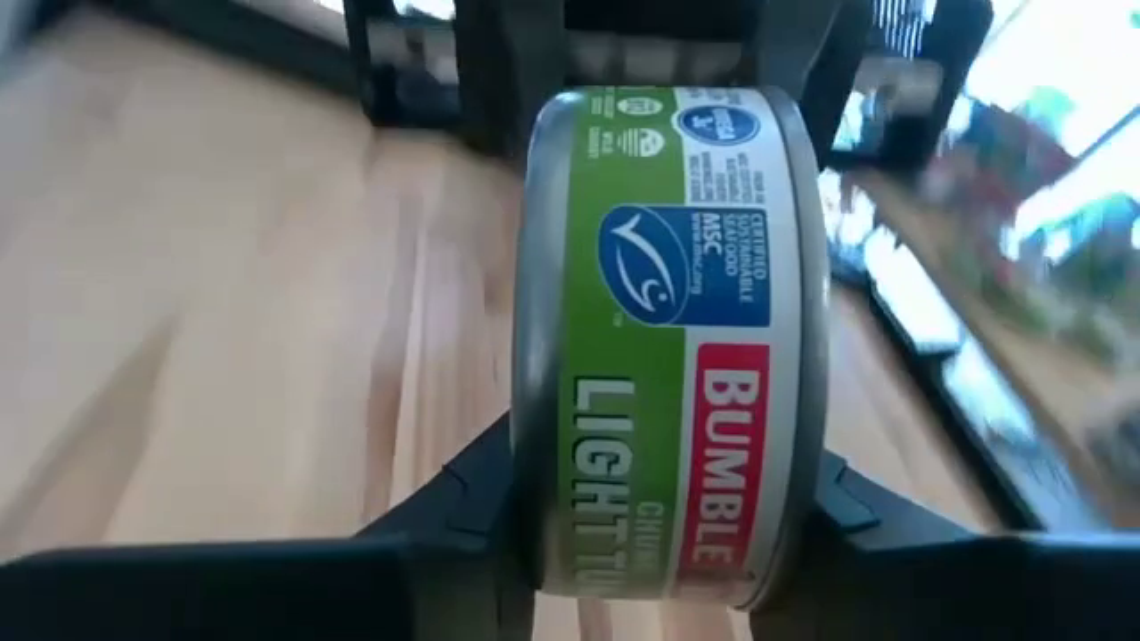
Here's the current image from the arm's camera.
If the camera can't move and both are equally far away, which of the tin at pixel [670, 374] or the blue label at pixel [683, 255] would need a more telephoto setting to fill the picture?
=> the blue label
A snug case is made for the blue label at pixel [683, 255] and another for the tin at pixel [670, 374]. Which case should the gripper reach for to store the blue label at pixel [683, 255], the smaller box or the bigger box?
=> the smaller box
